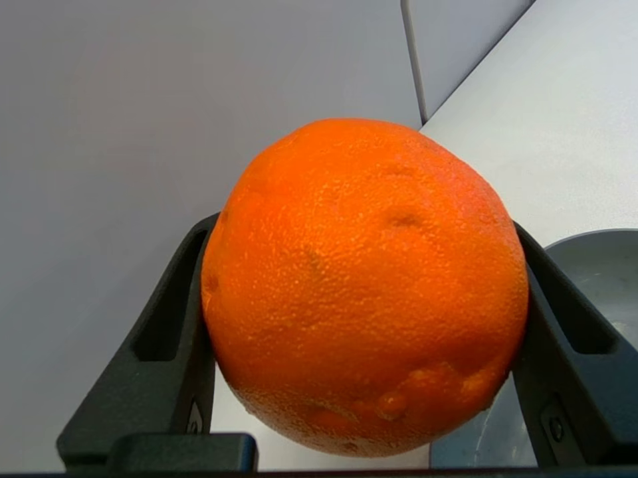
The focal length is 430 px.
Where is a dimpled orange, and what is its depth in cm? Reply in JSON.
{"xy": [363, 285], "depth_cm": 6.9}
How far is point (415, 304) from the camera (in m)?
0.070
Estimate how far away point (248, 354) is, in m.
0.075
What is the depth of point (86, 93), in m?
0.128
